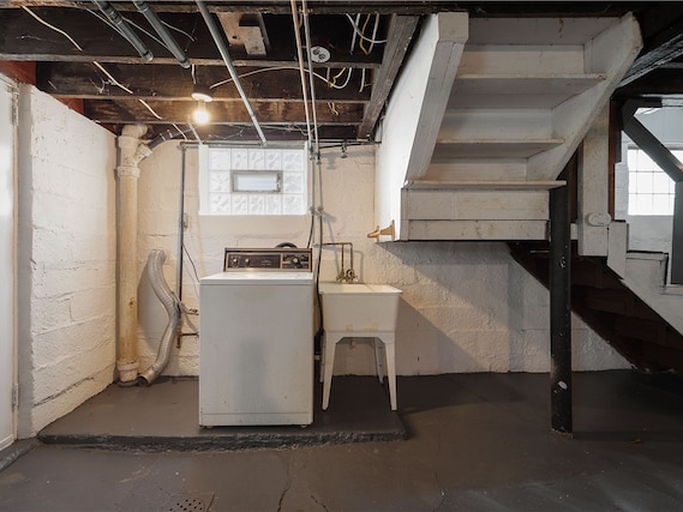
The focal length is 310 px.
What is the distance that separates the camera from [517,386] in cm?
238

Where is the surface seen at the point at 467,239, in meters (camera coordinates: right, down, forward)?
(0.68, -0.09, 1.72)

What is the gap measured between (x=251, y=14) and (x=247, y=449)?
2.06 m

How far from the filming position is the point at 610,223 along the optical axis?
1783mm

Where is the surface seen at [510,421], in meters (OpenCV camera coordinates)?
(1.01, 0.99, 1.92)

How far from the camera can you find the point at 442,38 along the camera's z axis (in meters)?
1.15

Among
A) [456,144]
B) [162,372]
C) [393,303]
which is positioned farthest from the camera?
[162,372]

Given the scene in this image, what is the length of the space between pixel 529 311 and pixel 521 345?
30 centimetres

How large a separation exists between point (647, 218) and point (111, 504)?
4116 millimetres

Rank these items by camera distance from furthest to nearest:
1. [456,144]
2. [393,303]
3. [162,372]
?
[162,372]
[393,303]
[456,144]

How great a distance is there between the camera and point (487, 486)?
1411 millimetres

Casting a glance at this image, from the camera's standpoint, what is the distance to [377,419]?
1828 mm

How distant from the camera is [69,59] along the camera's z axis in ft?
4.63

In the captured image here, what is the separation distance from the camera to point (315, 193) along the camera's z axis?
2.51 meters

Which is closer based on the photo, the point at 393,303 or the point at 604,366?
the point at 393,303

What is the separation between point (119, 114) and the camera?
82.1 inches

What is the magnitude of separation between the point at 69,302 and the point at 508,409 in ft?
9.32

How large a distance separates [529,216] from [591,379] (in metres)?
1.75

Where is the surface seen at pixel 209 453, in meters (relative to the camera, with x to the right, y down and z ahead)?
(-0.69, 1.03, 1.57)

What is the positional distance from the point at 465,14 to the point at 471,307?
2.03m

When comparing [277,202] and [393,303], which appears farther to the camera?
[277,202]

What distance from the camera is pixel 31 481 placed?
1.34 meters

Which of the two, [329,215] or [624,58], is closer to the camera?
[624,58]
